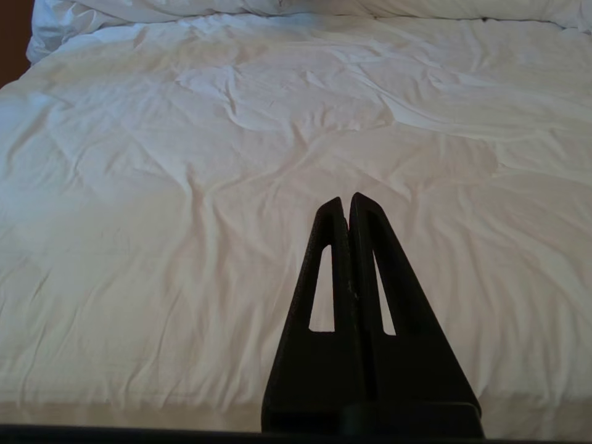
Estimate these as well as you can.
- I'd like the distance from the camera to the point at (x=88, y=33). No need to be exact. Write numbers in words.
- one hundred nine centimetres
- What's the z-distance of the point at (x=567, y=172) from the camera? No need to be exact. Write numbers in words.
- fifty-six centimetres
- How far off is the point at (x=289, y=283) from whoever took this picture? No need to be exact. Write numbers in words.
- forty-three centimetres
